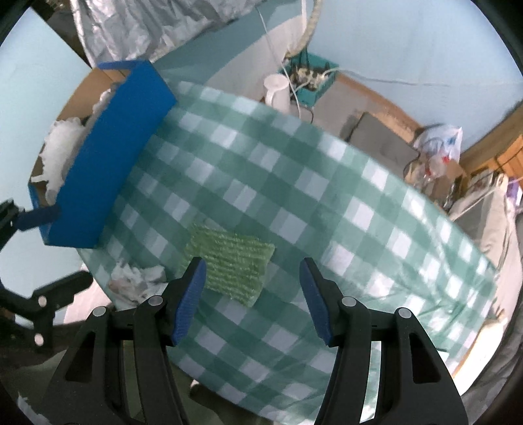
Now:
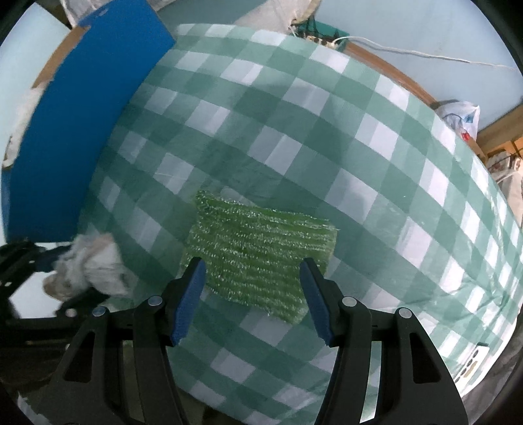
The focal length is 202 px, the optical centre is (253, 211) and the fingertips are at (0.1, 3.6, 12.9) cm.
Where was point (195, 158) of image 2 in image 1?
[190, 198]
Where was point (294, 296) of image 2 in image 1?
[247, 287]
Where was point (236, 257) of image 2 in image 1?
[212, 261]
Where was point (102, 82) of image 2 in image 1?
[124, 135]
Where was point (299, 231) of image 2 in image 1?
[250, 247]
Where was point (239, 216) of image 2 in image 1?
[214, 236]
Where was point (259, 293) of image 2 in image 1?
[225, 284]
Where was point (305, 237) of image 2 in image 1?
[253, 250]
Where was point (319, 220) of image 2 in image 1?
[262, 241]
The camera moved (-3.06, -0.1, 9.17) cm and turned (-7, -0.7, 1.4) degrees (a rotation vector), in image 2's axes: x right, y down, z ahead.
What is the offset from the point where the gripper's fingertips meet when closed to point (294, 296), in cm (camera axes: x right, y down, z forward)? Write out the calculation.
Same point in image 1: (247, 287)
Lens distortion: too large to triangulate
Depth ≈ 12.9 cm
Right of the camera ≈ 2.8 cm
Down from the camera ≈ 5.9 cm
Offset = (right, down, depth) - fingertips = (2.8, 5.9, 12.9) - (0.1, 3.6, 12.9) = (2.7, 2.3, 0.0) cm
Between the fingers? no
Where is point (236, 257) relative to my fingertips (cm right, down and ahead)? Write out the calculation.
Same point in image 1: (212, 261)
Lens distortion: too large to triangulate
Depth ≈ 13.5 cm
Right of the camera = (x - centre x) × depth / focal length = (236 - 253) × 13.5 / 202 = -1.1 cm
Down from the camera = (y - centre y) × depth / focal length = (257 - 211) × 13.5 / 202 = 3.1 cm
Offset = (right, down, depth) - fingertips = (-1.1, 3.1, 13.5) - (0.1, 3.6, 12.9) = (-1.2, -0.5, 0.6) cm
Between the fingers? maybe
